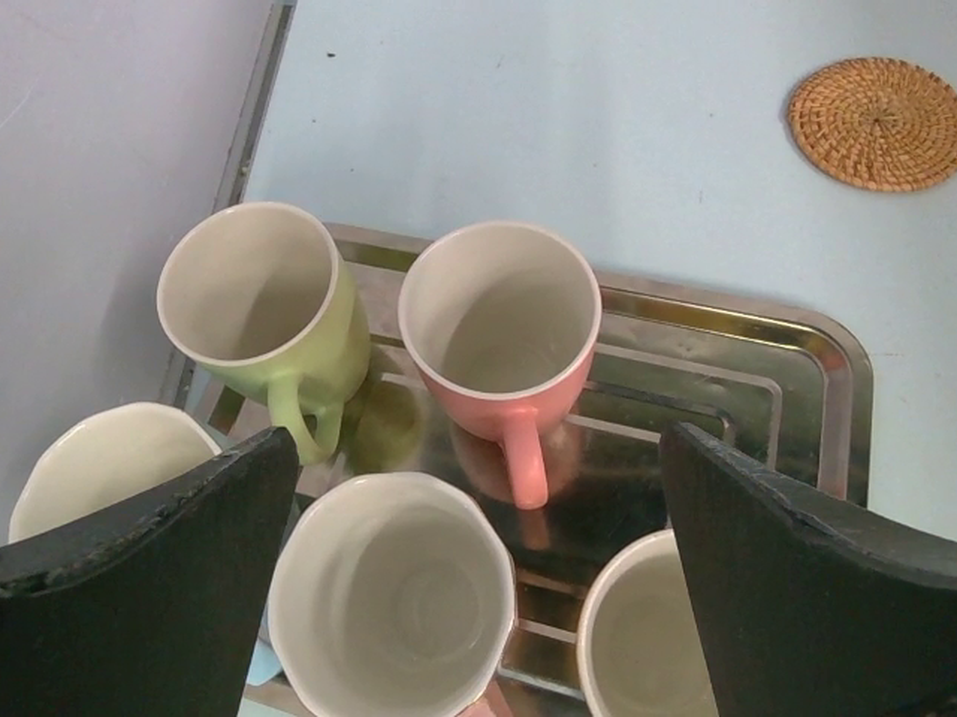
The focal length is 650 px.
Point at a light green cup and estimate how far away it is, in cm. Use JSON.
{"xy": [263, 317], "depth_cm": 33.6}
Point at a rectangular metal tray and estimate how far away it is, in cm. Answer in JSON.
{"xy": [748, 366], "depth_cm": 34.6}
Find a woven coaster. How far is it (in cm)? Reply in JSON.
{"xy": [879, 118], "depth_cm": 40.0}
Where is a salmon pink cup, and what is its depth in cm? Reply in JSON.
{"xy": [501, 290], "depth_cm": 30.8}
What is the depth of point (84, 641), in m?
0.071
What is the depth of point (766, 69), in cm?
42.9
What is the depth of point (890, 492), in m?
0.316
